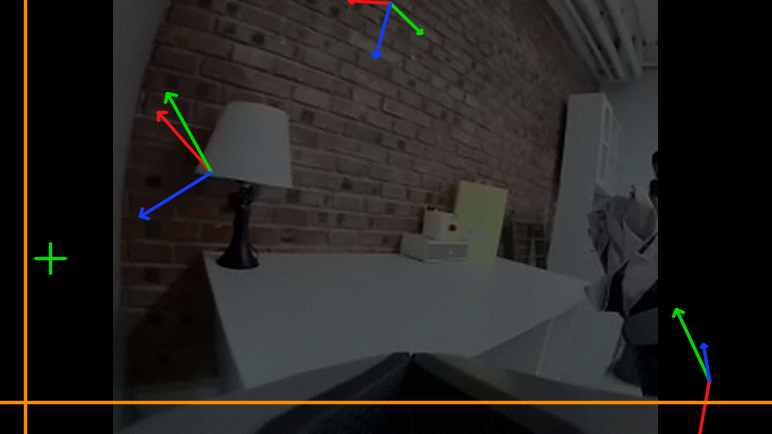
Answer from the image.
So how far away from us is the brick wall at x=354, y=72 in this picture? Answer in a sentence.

The camera is separated from the brick wall at x=354, y=72 by 86.5cm.

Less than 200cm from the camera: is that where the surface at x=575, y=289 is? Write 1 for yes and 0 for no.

1

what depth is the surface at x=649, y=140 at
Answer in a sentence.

The camera sees the surface at x=649, y=140 at a depth of 214.2cm.

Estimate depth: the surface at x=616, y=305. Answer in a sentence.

The z-distance from the camera to the surface at x=616, y=305 is 21.2cm.

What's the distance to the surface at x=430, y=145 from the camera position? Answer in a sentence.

The camera depth at the surface at x=430, y=145 is 111.1cm.

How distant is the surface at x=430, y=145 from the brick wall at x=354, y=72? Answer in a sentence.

The direct distance between the brick wall at x=354, y=72 and the surface at x=430, y=145 works out to 40.9cm.

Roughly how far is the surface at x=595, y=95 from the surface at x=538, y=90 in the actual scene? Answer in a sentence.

The straight-line distance between the surface at x=595, y=95 and the surface at x=538, y=90 is 47.8cm.

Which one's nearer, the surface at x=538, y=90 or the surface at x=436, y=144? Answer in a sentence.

Comparing the surface at x=538, y=90 and the surface at x=436, y=144, the smaller distance from the camera belongs to the surface at x=436, y=144.

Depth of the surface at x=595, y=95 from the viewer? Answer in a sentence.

The surface at x=595, y=95 sits 164.5cm from the camera.

